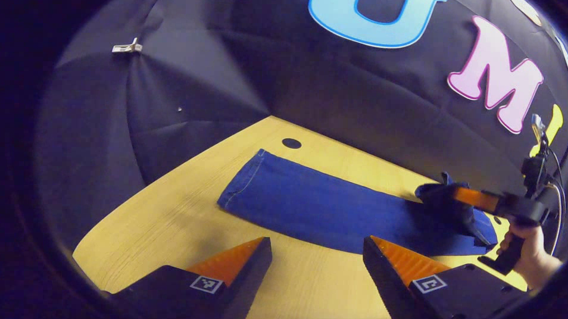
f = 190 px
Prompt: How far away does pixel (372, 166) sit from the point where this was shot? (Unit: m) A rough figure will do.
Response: 0.53 m from the camera.

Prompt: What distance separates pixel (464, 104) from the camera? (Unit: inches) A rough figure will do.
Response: Maybe 12 in.

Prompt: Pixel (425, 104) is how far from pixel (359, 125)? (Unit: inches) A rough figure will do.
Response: It's about 8 in.

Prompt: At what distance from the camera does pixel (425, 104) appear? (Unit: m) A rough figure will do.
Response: Close to 0.38 m.

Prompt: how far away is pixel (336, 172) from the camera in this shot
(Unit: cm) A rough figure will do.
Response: Looks like 47 cm.

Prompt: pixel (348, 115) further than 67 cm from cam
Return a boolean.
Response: False

